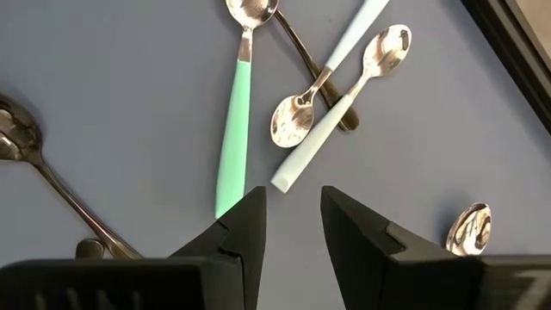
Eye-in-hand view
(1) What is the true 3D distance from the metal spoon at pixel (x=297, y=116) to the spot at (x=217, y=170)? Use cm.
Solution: 7.2 cm
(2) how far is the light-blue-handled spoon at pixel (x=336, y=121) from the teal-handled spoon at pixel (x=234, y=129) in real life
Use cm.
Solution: 7.8 cm
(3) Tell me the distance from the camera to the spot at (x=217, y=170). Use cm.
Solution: 20.9 cm
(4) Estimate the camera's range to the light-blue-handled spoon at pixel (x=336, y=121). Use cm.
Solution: 21.5 cm
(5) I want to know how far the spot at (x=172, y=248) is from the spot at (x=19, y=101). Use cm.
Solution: 14.1 cm
